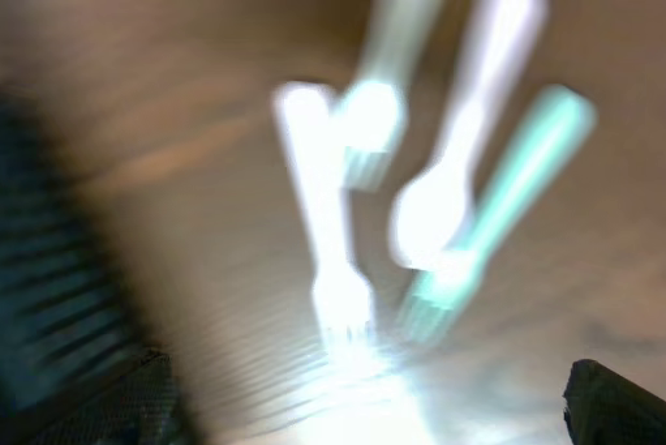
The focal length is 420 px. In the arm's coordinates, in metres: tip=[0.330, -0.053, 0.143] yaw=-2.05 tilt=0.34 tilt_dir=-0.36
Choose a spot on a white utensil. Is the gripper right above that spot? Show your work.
White utensil: at (342, 292)
Going straight down, the gripper lands at: (379, 269)
Error right in the picture ≈ -0.022 m
Error up in the picture ≈ -0.015 m
Picture right, in the arm's axes = (cos(yaw), sin(yaw)) = (cos(-2.05), sin(-2.05)) = (-0.461, -0.887)
Picture up, in the arm's axes = (-sin(yaw), cos(yaw)) = (0.887, -0.461)
Move = error right × picture right + error up × picture up = -0.022 × (-0.461, -0.887) + (-0.015) × (0.887, -0.461) = (-0.003, 0.026) m
Target = tip + move = (0.330, -0.053) + (-0.003, 0.026) = (0.327, -0.027) m
Length of the move = √((-0.003)² + 0.026²) = 0.026 m
Lined up (within 0.02 m)? 0.026 ≥ 0.02, so no
